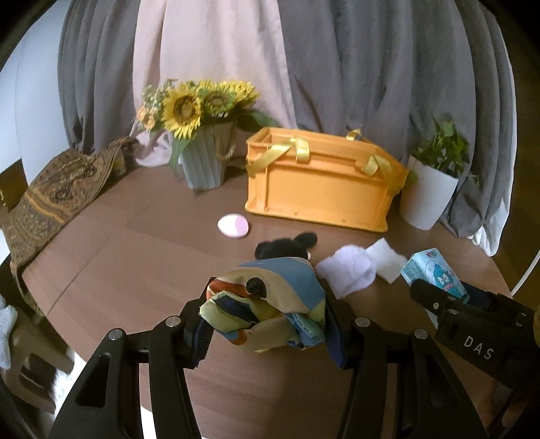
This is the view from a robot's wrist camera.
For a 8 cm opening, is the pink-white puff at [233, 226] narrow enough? yes
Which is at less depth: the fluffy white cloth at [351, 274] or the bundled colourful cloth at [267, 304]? the bundled colourful cloth
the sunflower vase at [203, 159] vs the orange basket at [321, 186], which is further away the sunflower vase
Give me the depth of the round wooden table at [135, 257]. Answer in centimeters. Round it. 29 cm
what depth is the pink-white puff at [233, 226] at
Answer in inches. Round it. 13 in
